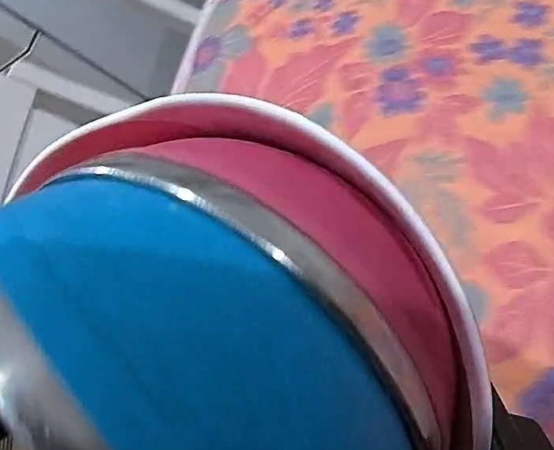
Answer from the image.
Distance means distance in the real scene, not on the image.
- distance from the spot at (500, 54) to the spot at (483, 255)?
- 150 mm
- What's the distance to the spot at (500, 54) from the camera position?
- 309 mm
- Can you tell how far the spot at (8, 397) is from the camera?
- 46 mm
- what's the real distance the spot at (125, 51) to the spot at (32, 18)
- 274 mm
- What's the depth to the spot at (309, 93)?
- 399 mm
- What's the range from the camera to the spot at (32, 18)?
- 922 mm
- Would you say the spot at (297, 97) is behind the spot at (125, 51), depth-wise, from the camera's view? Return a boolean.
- False
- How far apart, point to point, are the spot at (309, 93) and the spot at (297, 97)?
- 11 mm
